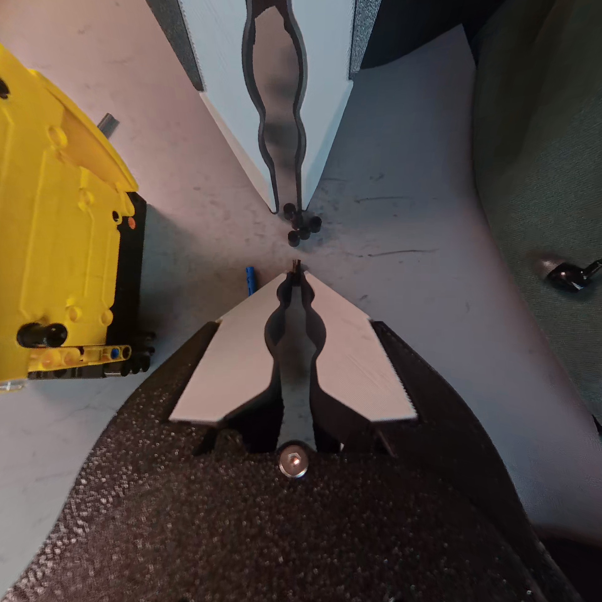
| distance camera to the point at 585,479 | 5in |
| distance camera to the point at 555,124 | 5in |
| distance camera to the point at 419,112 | 7in |
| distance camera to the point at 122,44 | 7in |
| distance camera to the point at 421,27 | 7in |
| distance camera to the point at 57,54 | 7in |
